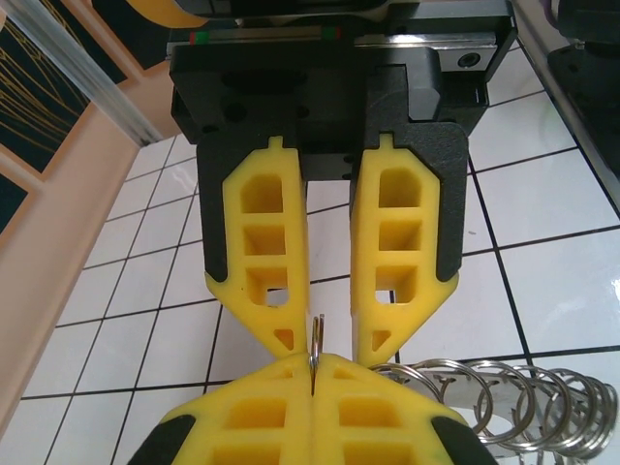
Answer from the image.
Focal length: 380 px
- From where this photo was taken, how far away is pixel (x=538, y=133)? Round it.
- Depth: 41 centimetres.
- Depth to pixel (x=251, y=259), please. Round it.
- Around 10 centimetres.
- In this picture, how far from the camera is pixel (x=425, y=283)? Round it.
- Its depth is about 10 centimetres.
